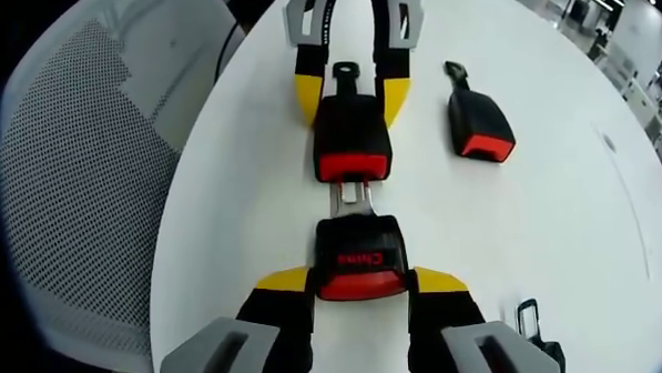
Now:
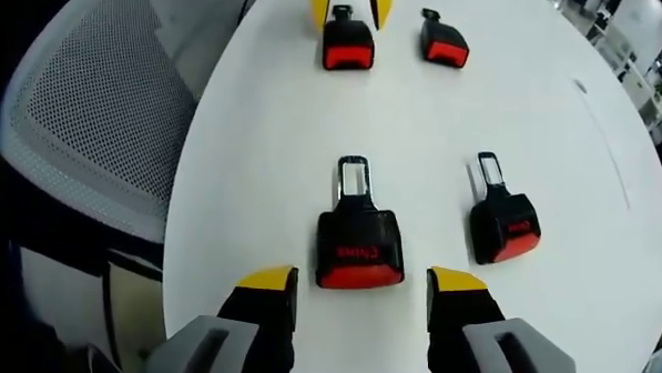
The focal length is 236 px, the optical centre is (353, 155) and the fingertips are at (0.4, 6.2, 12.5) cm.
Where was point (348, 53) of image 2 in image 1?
[352, 163]
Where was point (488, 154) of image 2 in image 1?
[530, 302]
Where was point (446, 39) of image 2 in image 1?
[487, 128]
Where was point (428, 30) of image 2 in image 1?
[460, 107]
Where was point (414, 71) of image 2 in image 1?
[443, 172]
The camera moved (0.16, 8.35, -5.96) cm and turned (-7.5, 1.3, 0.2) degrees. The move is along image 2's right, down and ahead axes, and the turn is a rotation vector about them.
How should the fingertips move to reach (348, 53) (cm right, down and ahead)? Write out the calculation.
Same point in image 1: (352, 163)
Lens distortion: too large to triangulate
Depth ≈ 21.0 cm
Right of the camera ≈ -0.5 cm
Down from the camera ≈ -9.7 cm
From the fingertips = (right, down, depth) - fingertips = (-0.5, -9.7, 21.0) - (0.4, 6.2, 12.5) = (-0.9, -15.9, 8.5) cm
Between the fingers? no
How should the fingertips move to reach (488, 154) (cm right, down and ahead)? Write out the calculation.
Same point in image 1: (530, 302)
Lens distortion: too large to triangulate
Depth ≈ 17.6 cm
Right of the camera ≈ 11.4 cm
Down from the camera ≈ 0.0 cm
From the fingertips = (right, down, depth) - fingertips = (11.4, 0.0, 17.6) - (0.4, 6.2, 12.5) = (11.0, -6.2, 5.1) cm
Between the fingers? no
